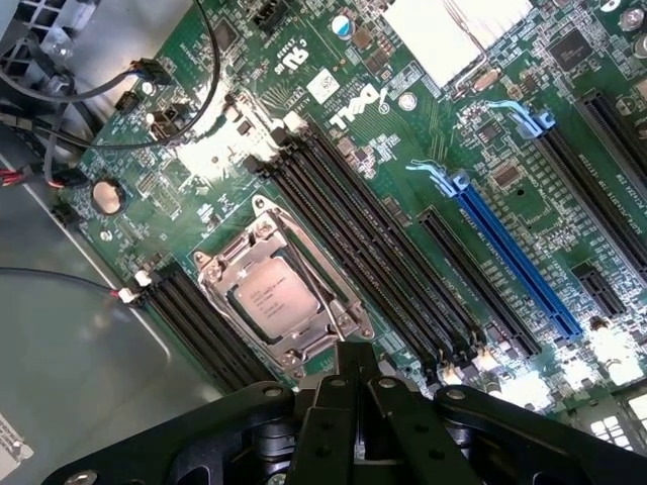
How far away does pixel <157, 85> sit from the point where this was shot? approx. 22.0 cm
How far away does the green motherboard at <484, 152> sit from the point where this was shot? approx. 18.4 cm
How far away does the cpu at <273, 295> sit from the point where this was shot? approx. 23.1 cm
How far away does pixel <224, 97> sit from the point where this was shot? approx. 21.1 cm
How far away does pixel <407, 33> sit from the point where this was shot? approx. 16.9 cm
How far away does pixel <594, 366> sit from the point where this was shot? approx. 20.0 cm
